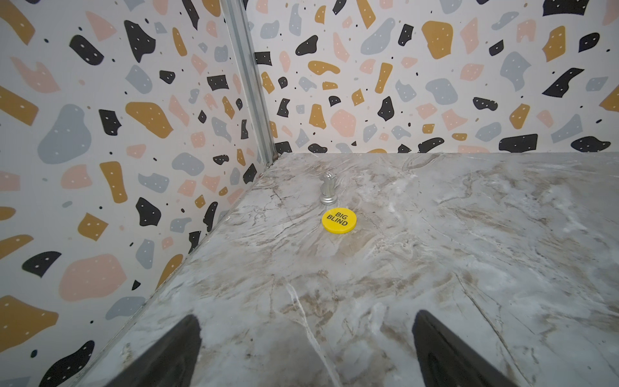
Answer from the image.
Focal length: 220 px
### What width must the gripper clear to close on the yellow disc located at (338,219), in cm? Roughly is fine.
Just about 5 cm.

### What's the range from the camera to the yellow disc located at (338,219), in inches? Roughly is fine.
Roughly 12 in.

